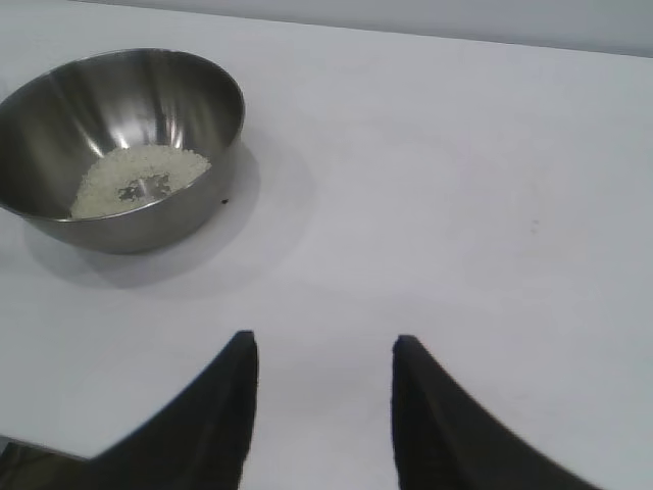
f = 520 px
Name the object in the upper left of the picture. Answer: A metal bowl
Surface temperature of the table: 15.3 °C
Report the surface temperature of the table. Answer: 15.3 °C
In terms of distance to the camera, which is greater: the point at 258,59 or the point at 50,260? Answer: the point at 258,59
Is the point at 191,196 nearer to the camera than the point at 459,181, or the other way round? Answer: the point at 191,196
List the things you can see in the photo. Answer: A metal bowl with white grains in it, a white table and two black gripper fingers are in view.
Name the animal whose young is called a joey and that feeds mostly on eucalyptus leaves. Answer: The koala
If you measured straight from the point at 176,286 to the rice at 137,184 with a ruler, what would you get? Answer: approximately 0.093 m
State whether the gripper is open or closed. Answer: The gripper is open.
